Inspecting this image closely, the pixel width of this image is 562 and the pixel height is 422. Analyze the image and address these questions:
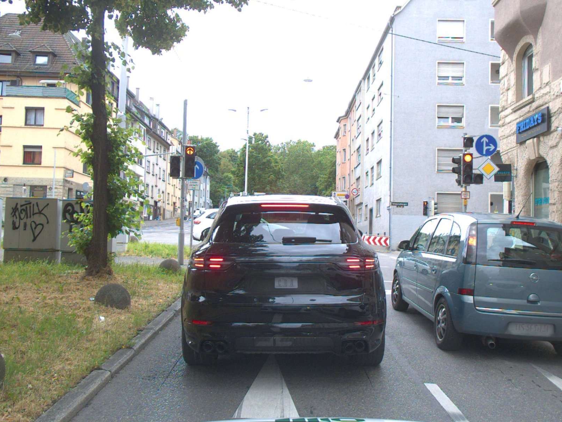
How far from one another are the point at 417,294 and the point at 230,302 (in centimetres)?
382

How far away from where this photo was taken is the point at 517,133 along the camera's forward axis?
16.8 meters

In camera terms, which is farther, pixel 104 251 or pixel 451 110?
pixel 451 110

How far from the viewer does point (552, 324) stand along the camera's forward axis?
20.0 ft

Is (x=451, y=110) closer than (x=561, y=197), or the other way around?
(x=561, y=197)

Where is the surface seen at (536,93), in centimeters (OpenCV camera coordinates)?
(707, -309, 1554)

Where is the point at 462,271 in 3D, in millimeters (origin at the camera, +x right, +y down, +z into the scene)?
(2039, 647, 6359)

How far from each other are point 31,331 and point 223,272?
7.98 ft

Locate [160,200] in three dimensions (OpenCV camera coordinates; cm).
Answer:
(-1538, -124, 7275)

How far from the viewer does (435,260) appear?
22.2ft

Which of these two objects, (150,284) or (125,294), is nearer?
(125,294)

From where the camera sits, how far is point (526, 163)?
16.1m

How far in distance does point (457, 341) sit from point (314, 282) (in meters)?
2.44

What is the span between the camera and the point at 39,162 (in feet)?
155

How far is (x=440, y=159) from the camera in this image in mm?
36225

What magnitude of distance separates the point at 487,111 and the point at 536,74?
2173 centimetres

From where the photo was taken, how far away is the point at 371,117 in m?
46.4

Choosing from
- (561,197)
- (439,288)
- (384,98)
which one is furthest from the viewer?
(384,98)

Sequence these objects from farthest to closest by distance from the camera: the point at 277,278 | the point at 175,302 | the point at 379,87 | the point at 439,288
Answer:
the point at 379,87 → the point at 175,302 → the point at 439,288 → the point at 277,278

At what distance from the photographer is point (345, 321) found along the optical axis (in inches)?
192

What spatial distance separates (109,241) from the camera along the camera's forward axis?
1242 cm

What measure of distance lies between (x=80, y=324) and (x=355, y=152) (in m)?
49.0

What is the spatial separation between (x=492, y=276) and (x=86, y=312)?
5.03m
